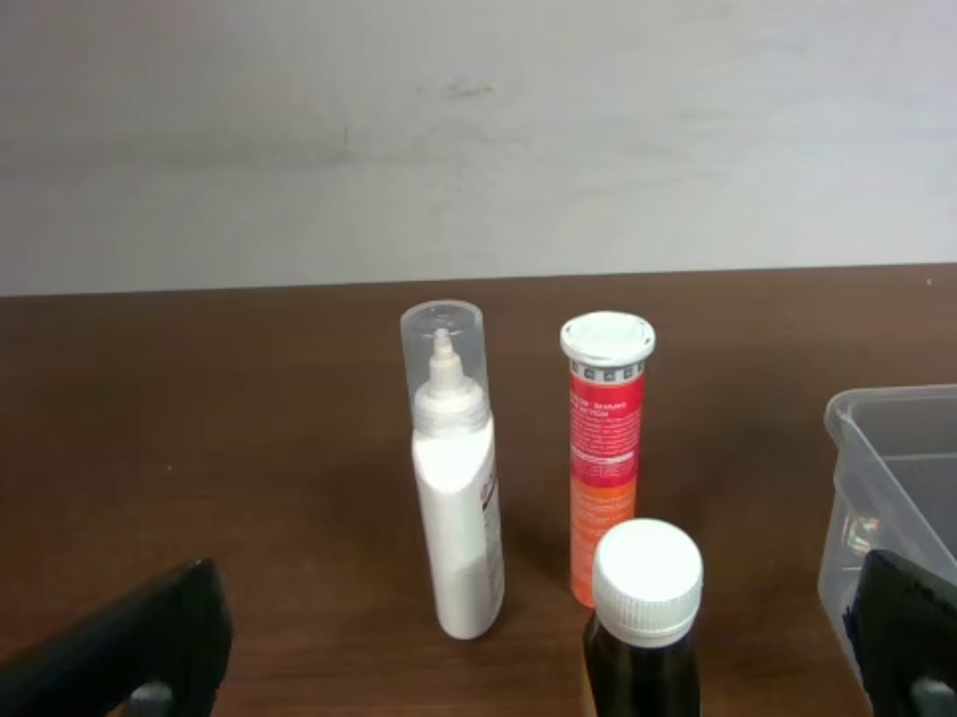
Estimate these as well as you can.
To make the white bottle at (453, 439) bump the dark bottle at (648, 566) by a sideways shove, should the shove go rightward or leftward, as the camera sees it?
Rightward
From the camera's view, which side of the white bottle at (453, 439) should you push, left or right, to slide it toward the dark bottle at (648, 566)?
Left
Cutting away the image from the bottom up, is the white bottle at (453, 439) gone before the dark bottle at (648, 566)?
No
